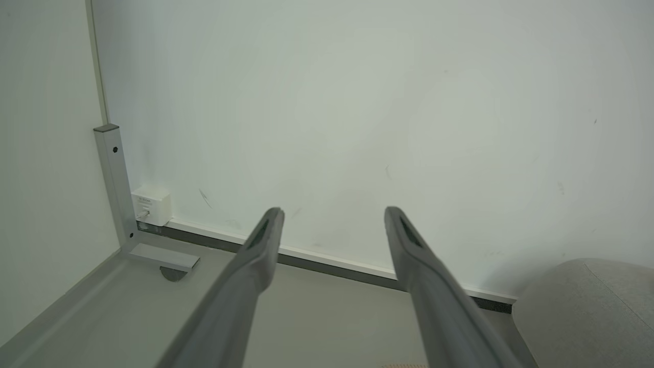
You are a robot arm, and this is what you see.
the spot at pixel (177, 267) behind the spot at pixel (461, 35) (depth): 128 mm
closest between the spot at pixel (122, 138) and the spot at pixel (206, 31): The spot at pixel (206, 31)
more distant: the spot at pixel (67, 46) or the spot at pixel (163, 295): The spot at pixel (163, 295)
depth to the spot at pixel (421, 146): 573 mm
line length the spot at pixel (177, 267) to the spot at pixel (163, 295): 77 mm
